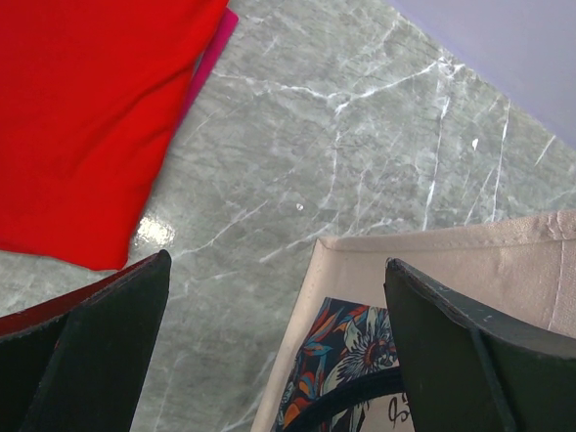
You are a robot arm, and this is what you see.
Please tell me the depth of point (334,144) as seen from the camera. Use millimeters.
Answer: 401 mm, roughly.
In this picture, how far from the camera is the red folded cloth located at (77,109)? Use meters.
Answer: It's about 0.270 m away.
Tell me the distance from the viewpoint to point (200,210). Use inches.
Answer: 13.5 in from the camera.
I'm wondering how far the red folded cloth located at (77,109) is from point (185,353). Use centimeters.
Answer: Around 21.0 cm, point to point.
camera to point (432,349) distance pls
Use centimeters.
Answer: Around 9.9 cm.
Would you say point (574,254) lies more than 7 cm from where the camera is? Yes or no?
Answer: Yes.
